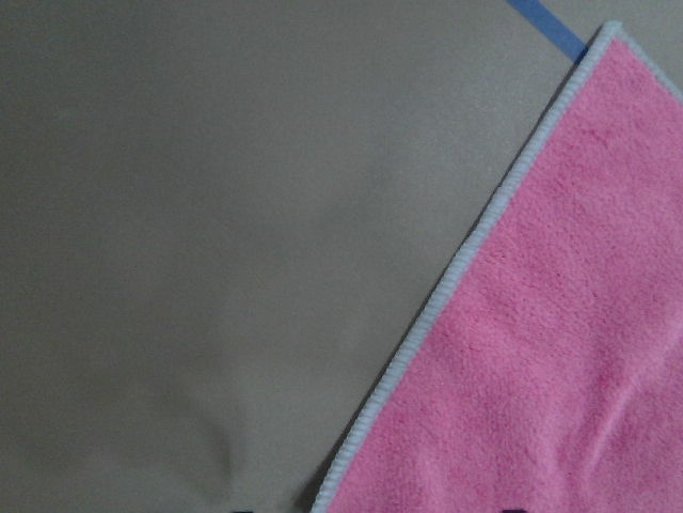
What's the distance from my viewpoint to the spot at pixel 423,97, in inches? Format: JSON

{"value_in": 7.5}

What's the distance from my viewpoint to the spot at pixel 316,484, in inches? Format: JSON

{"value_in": 7.0}

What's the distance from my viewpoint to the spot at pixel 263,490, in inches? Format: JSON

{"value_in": 6.8}

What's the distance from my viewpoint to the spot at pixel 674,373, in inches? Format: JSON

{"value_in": 8.9}

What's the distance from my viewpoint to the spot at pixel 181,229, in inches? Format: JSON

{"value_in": 6.5}

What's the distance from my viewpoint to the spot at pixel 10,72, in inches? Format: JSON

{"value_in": 5.9}

